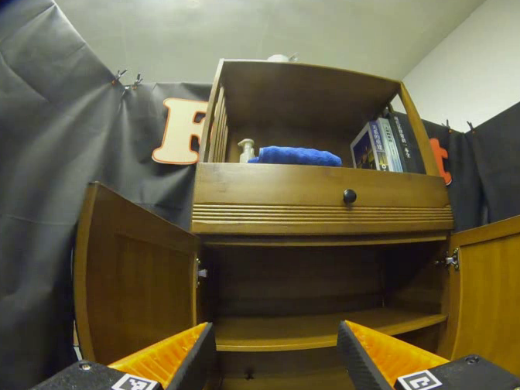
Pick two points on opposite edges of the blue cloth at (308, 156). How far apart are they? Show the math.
Physical size ≈ 16.7 cm
Edge pixels: (259, 154), (340, 158)
Apparent size = √((340 − 259)² + (158 − 154)²) = 81 px
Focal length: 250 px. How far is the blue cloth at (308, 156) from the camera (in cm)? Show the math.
Distance = focal length × physical size / apparent size = 250 × 16.7 / 81 = 51.5 cm
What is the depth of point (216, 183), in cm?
42.1
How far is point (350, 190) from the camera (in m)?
0.42
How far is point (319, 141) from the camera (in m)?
0.83
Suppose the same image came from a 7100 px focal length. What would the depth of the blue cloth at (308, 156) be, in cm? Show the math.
Distance = focal length × physical size / apparent size = 7100 × 16.7 / 81 = 1463.8 cm
